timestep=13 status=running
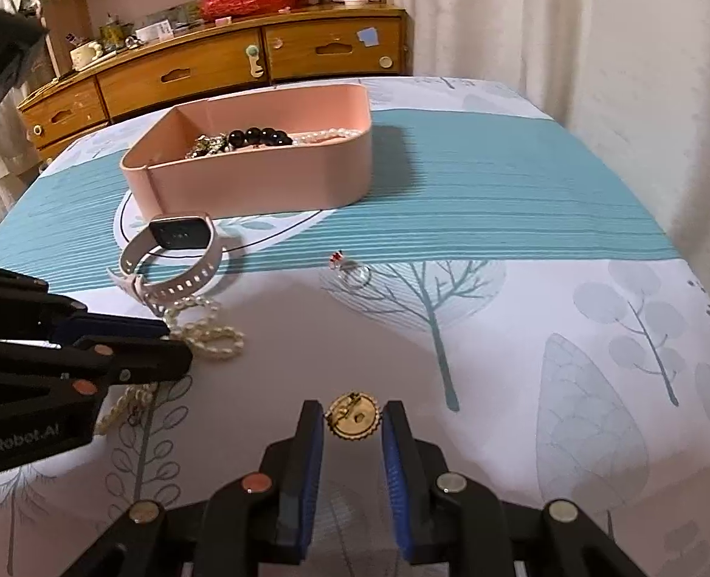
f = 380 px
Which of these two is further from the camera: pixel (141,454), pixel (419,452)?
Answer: The farther one is pixel (141,454).
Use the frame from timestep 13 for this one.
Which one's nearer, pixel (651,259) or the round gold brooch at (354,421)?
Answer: It looks like the round gold brooch at (354,421) is nearer.
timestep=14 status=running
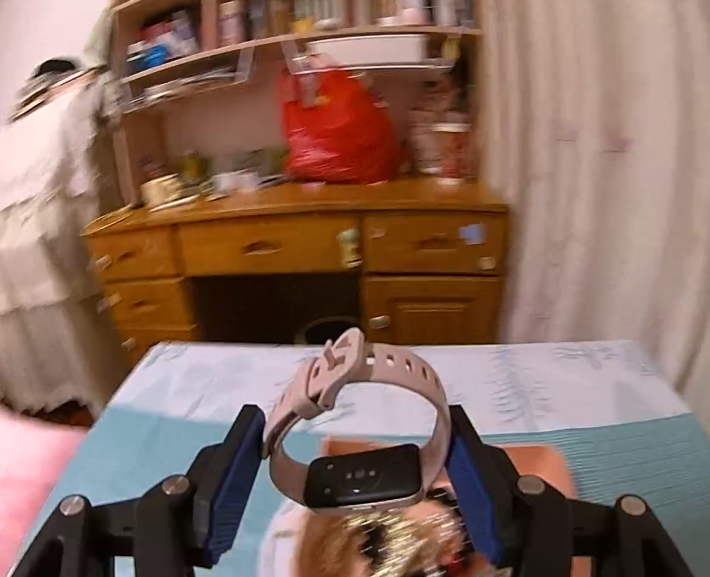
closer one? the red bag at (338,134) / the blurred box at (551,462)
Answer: The blurred box is nearer the lens.
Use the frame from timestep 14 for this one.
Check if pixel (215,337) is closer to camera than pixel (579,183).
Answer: nope
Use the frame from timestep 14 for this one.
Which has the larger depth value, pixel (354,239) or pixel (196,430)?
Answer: Pixel (354,239) is further.
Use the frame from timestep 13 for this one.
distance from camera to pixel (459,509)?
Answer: Looks like 65 millimeters.
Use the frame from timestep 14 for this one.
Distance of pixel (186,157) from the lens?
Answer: About 1229 millimeters.
